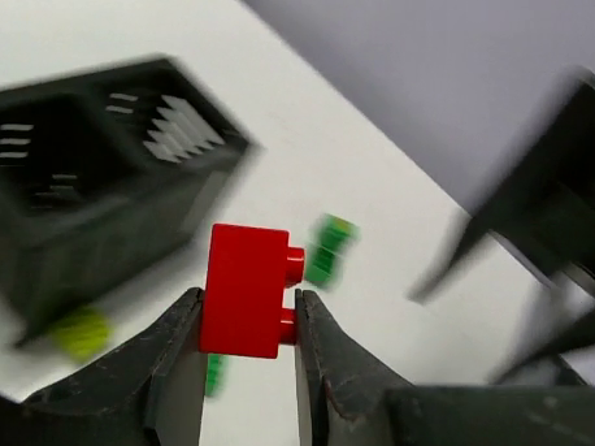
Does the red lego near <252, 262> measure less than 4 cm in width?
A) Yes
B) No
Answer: A) Yes
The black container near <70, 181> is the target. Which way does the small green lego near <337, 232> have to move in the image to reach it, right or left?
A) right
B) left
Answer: B) left
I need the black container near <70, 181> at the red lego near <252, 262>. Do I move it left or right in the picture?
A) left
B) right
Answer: B) right
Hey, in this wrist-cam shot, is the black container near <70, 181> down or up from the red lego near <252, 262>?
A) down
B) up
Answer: B) up
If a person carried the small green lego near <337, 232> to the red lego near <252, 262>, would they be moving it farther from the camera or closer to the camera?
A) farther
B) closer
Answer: B) closer
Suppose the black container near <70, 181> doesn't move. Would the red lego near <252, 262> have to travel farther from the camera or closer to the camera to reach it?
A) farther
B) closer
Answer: A) farther
